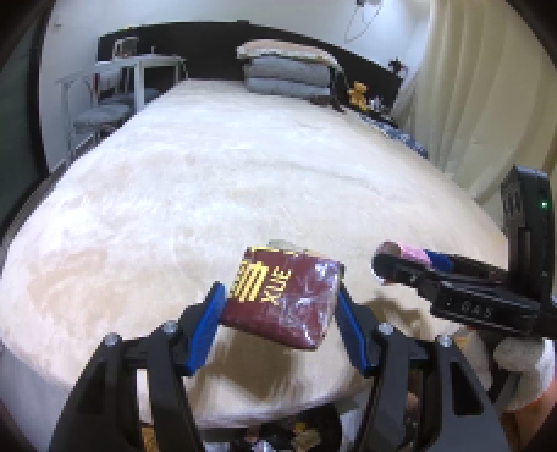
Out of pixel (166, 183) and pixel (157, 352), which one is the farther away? pixel (166, 183)
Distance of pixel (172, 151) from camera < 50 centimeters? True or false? true
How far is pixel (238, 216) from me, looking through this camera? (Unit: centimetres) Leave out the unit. 26.2
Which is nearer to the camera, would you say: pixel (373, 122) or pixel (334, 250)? pixel (334, 250)
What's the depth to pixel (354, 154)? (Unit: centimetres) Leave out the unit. 51.7
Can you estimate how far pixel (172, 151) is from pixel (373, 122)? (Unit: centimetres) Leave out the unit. 158.6
